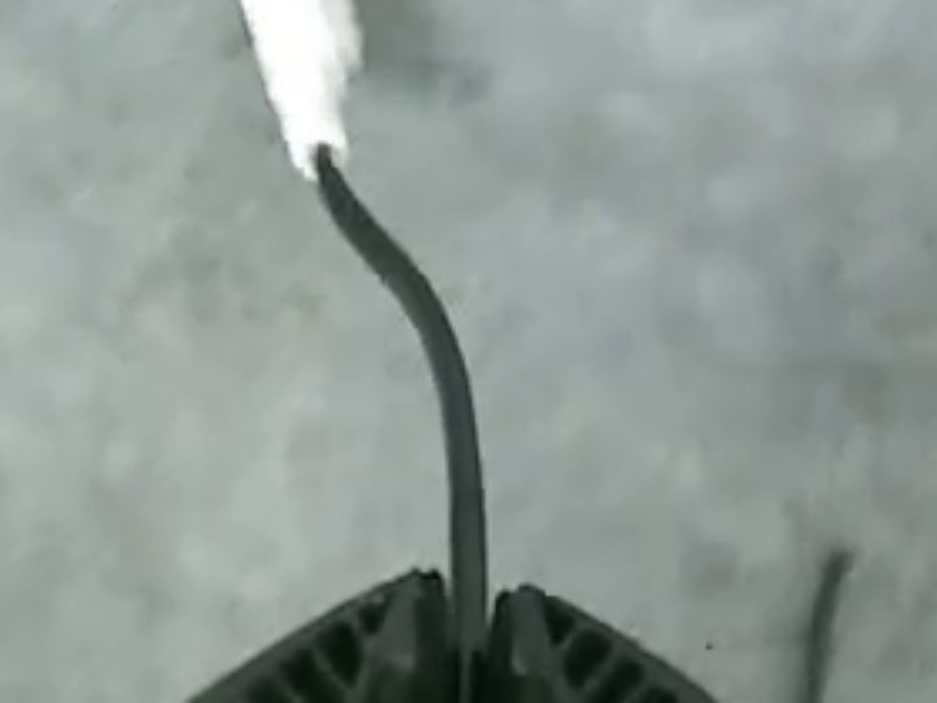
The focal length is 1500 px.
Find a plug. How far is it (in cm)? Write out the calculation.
Location: (299, 35)
Edge pixels: (254, 59), (360, 28)
Size in the image = sqrt((360 - 254)**2 + (59 - 28)**2) = 110 px
Physical size ~ 1.8 cm
Distance = focal length * physical size / size in the image = 1500 * 1.8 / 110 = 24.5 cm
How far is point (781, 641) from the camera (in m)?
0.275
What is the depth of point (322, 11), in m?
0.228
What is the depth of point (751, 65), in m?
0.262
